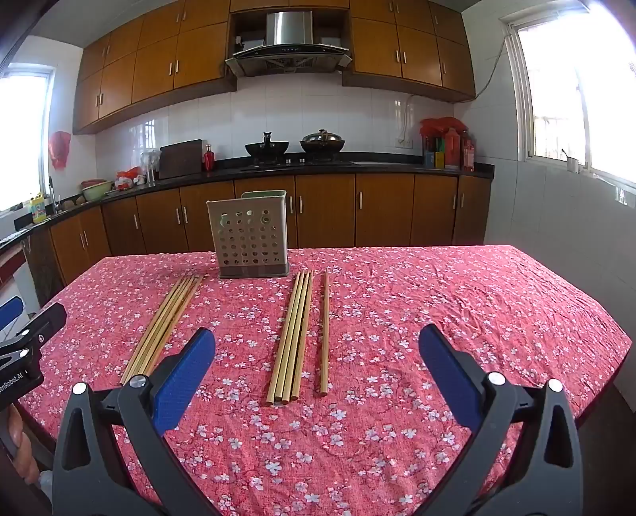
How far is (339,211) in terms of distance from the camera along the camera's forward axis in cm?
152.7

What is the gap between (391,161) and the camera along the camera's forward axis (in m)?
1.954

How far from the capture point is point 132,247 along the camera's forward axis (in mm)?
1449

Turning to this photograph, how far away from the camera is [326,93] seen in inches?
66.60

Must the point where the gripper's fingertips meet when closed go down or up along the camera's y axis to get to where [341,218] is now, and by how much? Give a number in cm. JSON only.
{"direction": "up", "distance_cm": 29.0}

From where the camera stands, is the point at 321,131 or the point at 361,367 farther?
the point at 321,131

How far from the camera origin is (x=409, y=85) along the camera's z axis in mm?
1502

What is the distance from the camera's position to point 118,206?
1314 millimetres

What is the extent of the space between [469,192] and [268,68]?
5.925 ft

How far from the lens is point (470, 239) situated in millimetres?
1703

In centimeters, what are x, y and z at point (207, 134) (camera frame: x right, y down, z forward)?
(-91.5, -102.9, 171.6)

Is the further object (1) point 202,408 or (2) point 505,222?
(2) point 505,222

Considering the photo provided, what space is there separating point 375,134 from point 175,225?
1712mm

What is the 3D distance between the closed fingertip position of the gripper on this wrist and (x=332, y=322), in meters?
0.186

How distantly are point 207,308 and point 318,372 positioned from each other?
200 mm

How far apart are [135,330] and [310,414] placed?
272 millimetres

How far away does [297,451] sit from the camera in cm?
14.9

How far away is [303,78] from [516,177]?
71.50 inches

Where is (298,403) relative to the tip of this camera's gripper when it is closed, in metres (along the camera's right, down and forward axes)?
(-0.018, 0.097, 0.067)

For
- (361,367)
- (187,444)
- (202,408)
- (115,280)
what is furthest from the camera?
(115,280)

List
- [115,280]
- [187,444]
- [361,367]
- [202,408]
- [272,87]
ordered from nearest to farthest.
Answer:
[187,444] < [202,408] < [361,367] < [115,280] < [272,87]

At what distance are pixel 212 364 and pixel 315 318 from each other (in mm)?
145

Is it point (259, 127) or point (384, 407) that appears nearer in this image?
point (384, 407)

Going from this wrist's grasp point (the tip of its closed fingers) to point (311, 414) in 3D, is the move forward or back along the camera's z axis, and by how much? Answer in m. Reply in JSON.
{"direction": "forward", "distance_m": 0.055}

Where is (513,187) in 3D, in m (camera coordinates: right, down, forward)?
(1.424, -0.508, 1.302)

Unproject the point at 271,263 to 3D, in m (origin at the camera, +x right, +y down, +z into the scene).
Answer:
(-0.079, 0.009, 0.419)

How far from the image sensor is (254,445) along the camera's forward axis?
15.2 centimetres
